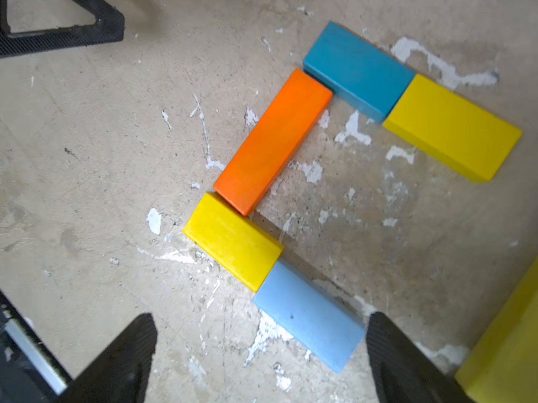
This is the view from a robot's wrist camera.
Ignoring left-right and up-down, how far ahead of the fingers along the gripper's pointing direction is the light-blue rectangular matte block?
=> About 0.044 metres.
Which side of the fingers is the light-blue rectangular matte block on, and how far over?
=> Something like 0.029 metres to the right.
